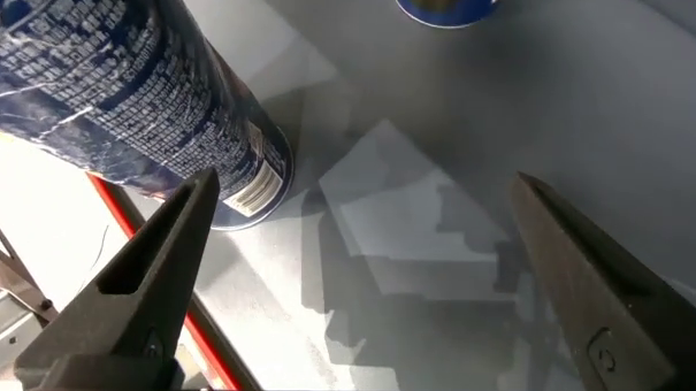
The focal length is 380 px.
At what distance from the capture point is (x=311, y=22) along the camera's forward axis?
0.251 meters

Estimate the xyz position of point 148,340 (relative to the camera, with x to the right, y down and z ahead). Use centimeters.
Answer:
(-4.0, 3.0, 7.5)

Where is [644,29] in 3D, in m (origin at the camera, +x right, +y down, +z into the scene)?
(0.175, -0.098, 0.223)

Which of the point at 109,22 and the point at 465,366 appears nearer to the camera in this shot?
the point at 109,22

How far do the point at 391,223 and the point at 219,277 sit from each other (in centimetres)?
10.0

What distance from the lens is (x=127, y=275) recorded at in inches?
3.20

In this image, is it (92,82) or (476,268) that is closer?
(92,82)

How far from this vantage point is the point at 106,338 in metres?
0.065

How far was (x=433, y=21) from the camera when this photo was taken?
0.232 m

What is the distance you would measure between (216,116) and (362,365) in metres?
0.139

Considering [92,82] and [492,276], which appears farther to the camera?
[492,276]

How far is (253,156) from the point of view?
15.9 centimetres

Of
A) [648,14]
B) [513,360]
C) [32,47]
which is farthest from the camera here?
[648,14]

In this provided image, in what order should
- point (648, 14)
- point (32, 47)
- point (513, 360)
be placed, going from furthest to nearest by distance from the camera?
point (648, 14) → point (513, 360) → point (32, 47)

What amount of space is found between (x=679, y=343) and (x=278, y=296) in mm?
168

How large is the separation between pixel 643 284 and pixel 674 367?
2.1 centimetres

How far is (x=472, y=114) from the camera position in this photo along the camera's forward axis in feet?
0.734

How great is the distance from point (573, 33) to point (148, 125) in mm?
243

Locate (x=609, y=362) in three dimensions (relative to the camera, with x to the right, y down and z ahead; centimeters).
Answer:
(5.4, 3.5, 7.8)

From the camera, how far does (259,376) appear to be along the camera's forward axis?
0.191 meters

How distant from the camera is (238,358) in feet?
0.639

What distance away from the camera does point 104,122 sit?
0.300 feet

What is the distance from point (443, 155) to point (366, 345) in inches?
4.42
